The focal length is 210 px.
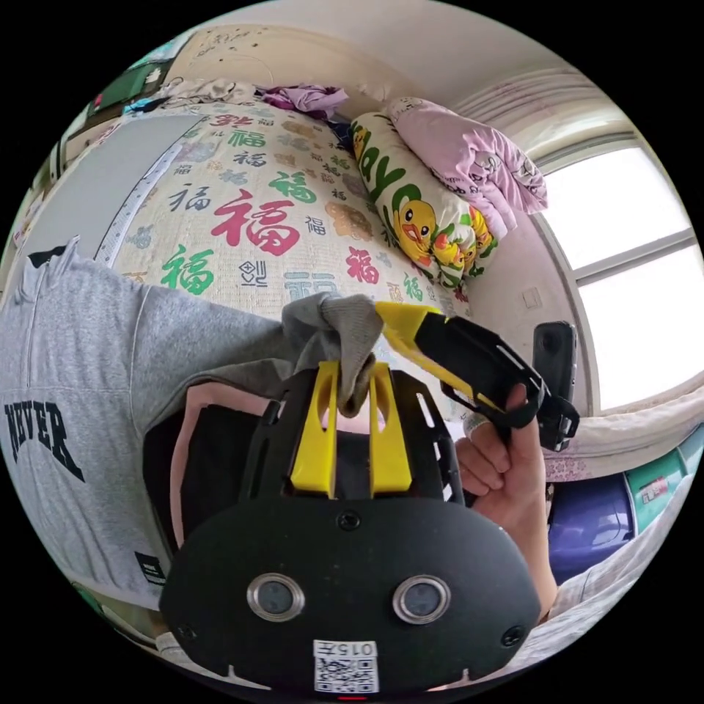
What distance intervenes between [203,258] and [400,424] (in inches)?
18.74

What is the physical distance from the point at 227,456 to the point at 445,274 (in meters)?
0.967

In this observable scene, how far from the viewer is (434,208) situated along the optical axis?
1.692 feet

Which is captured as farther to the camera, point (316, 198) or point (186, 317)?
point (316, 198)

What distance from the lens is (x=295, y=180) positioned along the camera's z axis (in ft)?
1.692

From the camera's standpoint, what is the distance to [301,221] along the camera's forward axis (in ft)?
1.627

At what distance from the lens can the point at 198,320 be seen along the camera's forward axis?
12.23 inches

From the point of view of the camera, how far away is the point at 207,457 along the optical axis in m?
0.190

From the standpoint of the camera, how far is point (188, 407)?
0.698 feet

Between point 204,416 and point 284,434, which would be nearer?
point 284,434

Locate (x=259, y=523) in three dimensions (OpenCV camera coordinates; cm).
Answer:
(-2.6, 4.6, 4.3)

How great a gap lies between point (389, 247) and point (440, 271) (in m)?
0.275

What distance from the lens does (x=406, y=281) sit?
0.728m

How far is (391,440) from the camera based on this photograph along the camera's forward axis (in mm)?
75

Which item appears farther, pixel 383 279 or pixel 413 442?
pixel 383 279

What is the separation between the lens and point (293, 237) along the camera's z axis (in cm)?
46.9

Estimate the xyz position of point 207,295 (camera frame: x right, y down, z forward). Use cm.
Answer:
(-28.3, -12.1, 32.7)

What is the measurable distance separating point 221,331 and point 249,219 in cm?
30.4

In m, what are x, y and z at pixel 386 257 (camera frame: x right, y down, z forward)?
(0.119, -0.367, 0.686)

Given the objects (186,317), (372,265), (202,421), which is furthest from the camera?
(372,265)

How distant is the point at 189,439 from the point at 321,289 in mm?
418

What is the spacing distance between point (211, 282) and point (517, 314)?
1.208 meters

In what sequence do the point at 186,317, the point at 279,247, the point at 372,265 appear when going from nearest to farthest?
the point at 186,317
the point at 279,247
the point at 372,265
